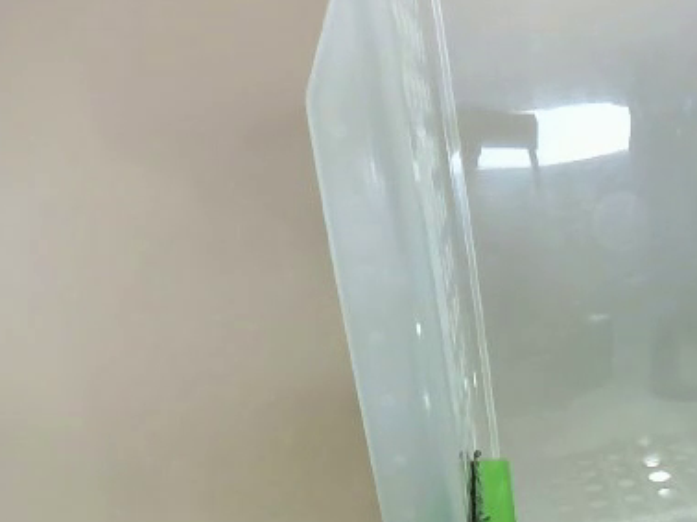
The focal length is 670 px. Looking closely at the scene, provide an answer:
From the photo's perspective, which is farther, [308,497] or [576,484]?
[308,497]

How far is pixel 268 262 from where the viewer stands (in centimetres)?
23.0

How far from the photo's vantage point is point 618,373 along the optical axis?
200mm

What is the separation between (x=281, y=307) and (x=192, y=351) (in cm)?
4.3

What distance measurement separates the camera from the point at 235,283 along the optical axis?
0.773 ft

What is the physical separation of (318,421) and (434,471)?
0.144 metres

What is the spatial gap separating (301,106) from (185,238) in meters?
0.065

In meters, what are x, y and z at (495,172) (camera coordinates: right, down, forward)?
(0.044, -0.027, 0.197)

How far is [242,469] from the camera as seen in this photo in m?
0.250

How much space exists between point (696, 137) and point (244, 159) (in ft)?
0.482

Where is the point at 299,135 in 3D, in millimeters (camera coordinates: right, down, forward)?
(-17, -41, 218)

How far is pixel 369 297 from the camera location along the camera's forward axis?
0.297ft

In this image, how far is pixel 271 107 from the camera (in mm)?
219

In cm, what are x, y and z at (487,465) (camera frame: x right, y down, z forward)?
(2.8, 4.2, 13.1)

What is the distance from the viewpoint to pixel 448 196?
0.200 m

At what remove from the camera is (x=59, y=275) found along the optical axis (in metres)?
0.261

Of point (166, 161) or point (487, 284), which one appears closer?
point (487, 284)

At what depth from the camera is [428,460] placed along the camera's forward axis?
0.095 meters

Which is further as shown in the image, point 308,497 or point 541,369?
point 308,497

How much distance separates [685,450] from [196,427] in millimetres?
181

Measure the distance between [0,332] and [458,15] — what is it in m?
0.237
